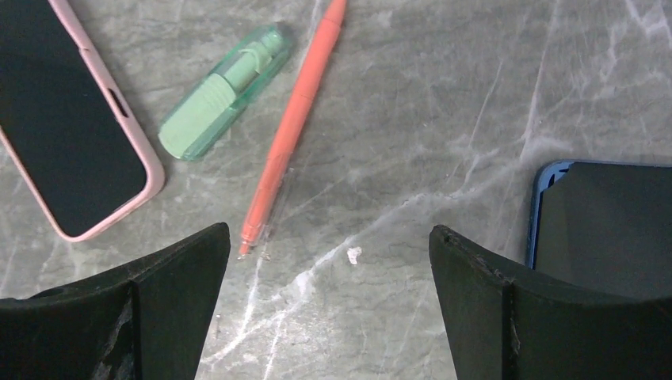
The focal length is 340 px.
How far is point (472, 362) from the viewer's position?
100 mm

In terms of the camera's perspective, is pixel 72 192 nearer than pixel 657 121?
No

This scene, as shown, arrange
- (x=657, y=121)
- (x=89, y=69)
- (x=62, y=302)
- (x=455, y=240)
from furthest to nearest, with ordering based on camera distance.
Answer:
(x=89, y=69)
(x=657, y=121)
(x=455, y=240)
(x=62, y=302)

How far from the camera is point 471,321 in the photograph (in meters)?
0.100

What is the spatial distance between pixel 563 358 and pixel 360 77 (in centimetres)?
14.7

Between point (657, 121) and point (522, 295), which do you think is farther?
point (657, 121)

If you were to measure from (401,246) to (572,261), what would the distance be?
0.079 meters

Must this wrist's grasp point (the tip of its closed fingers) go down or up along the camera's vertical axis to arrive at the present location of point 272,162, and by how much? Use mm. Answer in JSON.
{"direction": "up", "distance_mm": 32}

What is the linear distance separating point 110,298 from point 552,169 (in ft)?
0.572

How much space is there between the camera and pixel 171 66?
0.192m

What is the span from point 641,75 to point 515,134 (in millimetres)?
59

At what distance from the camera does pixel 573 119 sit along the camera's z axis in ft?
0.527

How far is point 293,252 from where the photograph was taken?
18.7 centimetres

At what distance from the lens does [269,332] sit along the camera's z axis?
193 millimetres

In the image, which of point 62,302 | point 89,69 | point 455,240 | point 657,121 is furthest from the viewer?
point 89,69

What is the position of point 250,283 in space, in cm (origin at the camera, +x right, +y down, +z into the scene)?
(-5.1, 5.4, 19.3)

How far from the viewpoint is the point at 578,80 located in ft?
0.522

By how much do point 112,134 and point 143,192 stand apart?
0.120 feet

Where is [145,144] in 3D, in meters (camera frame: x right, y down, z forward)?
(-0.109, -0.024, 0.189)

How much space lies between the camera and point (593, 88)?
158 mm

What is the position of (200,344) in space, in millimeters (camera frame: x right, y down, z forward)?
(-50, 55, 119)

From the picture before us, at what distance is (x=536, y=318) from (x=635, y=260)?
0.129 m

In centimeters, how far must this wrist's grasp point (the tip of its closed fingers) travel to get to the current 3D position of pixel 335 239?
3.5

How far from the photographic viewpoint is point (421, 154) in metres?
0.173

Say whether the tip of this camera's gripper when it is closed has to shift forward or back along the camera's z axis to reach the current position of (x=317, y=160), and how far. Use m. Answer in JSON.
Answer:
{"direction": "forward", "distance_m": 0.033}

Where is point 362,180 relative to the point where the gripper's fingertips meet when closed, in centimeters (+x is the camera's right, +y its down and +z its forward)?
(1.6, -2.3, 3.0)

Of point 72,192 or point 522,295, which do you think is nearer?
point 522,295
